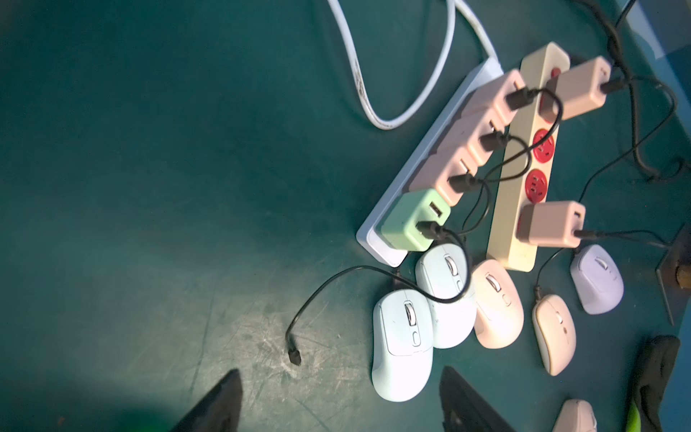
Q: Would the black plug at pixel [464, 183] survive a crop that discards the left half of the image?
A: yes
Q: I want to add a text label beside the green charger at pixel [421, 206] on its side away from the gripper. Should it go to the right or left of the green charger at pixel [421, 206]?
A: right
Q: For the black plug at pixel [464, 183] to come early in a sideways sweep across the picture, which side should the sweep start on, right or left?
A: right
